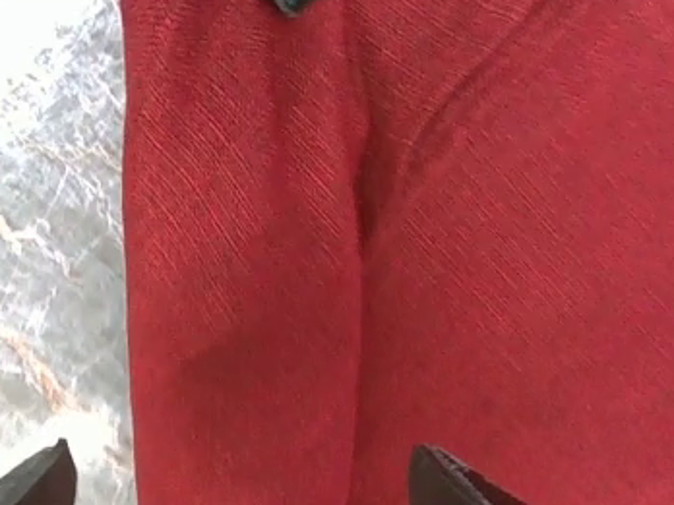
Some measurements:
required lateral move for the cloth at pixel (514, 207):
Right.
